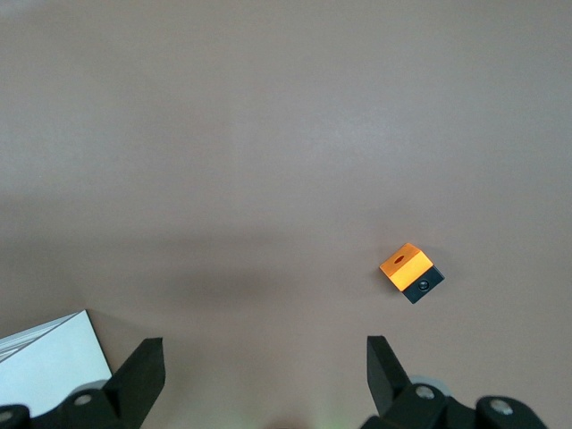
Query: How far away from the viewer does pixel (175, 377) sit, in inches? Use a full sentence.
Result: Looking through the camera, pixel (175, 377) is about 27 inches away.
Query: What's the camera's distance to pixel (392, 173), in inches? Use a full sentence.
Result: The camera is separated from pixel (392, 173) by 25 inches.
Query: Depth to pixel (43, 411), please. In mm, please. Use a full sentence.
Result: Pixel (43, 411) is at a depth of 514 millimeters.
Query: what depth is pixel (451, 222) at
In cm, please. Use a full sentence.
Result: Relative to the camera, pixel (451, 222) sits at a depth of 64 centimeters.
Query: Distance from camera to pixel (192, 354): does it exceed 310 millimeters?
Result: yes
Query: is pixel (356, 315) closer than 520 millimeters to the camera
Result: no
